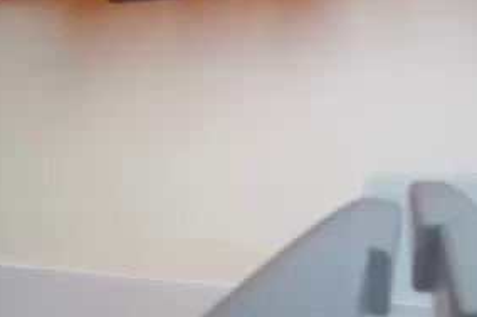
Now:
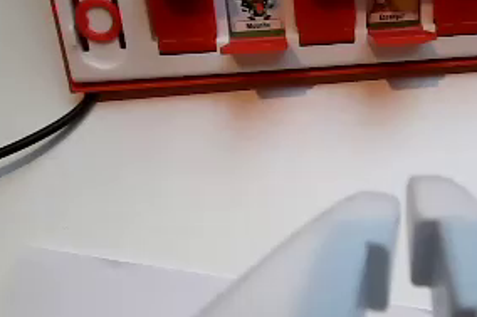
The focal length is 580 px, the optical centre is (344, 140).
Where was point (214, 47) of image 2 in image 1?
out of view
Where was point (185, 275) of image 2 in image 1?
[3, 275]
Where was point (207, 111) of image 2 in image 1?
[28, 23]
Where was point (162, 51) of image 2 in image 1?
out of view
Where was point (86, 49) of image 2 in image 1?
out of view
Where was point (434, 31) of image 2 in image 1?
out of view
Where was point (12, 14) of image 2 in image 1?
out of view
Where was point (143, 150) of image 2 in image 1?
out of view
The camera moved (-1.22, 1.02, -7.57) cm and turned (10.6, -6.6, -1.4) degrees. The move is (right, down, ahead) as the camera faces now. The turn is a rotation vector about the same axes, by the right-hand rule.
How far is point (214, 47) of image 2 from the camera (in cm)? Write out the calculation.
Same point in image 1: out of view, so can't triangulate
Estimated depth ~ 26.1 cm
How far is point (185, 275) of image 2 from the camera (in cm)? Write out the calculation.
Same point in image 1: (3, 275)
Lens distortion: small
With the camera's turn undone = (3, 275) rotated by (-10.6, 6.6, 1.4) degrees = (66, 375)
Disparity in x = 66 - 185 = -119 px
Pixels from centre = 66 - 344 = -278 px
Depth = (focal length * move right - pixels from centre * move ahead) / disparity = (580 * (-1.22) - (-278) * (-7.57)) / (-119) = (-707.6 - 2104.46) / (-119) = -2812.06 / (-119) = 23.6 cm
